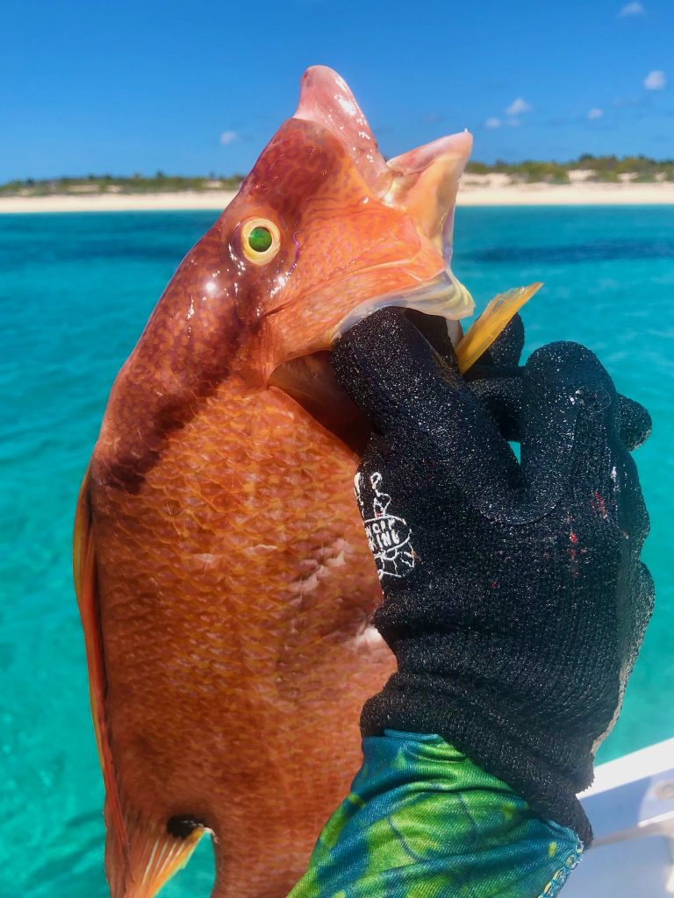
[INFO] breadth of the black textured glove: 97 millimetres
